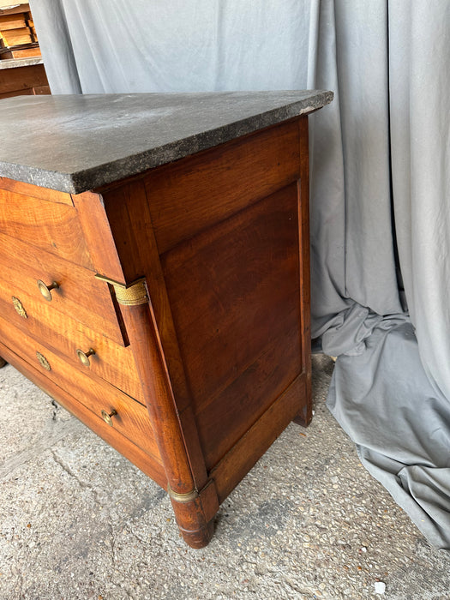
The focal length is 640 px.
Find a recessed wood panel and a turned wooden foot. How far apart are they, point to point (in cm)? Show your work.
Recessed wood panel: at (239, 317), depth ≈ 134.4 cm
Turned wooden foot: at (199, 536), depth ≈ 140.4 cm
Gap across the image ≈ 48.6 cm
Depth gap = 140.4 - 134.4 = 6.0 cm
Total distance = √(gap across the image² + depth gap²) = √(48.6² + 6.0²) = 49.0 cm
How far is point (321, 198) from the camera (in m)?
1.752
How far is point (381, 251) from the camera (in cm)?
173.8
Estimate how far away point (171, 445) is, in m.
1.263
